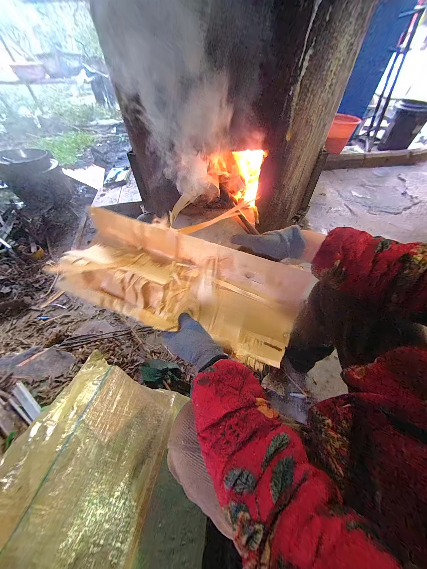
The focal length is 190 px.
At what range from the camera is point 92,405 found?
1.564 ft

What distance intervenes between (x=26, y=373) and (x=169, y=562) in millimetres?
701

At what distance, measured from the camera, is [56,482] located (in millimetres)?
356

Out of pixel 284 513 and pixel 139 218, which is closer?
pixel 284 513

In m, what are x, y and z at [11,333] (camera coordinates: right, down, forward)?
(-0.965, 0.234, 0.882)

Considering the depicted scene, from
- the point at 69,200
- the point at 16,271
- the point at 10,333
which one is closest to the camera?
the point at 10,333

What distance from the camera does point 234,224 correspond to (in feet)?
2.419

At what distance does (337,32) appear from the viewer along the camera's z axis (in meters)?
0.526

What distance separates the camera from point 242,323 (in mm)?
457

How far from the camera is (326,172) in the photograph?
194.2cm

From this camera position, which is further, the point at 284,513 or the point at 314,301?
the point at 314,301

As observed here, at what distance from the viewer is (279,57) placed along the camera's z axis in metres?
0.526

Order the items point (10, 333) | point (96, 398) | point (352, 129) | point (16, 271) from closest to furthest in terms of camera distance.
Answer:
point (96, 398) < point (10, 333) < point (16, 271) < point (352, 129)

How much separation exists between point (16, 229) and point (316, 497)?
1.818 m

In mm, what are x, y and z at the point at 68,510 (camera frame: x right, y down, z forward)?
(-265, 412, 337)

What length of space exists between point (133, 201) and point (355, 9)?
4.213 ft

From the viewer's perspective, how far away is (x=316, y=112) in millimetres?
676

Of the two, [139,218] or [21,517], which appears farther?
[139,218]

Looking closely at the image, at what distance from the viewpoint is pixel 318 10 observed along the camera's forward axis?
46.5cm

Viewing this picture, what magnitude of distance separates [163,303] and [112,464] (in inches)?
14.10

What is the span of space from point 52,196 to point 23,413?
1.408m

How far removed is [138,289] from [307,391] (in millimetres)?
731

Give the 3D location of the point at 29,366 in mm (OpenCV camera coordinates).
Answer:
(-689, 307, 692)
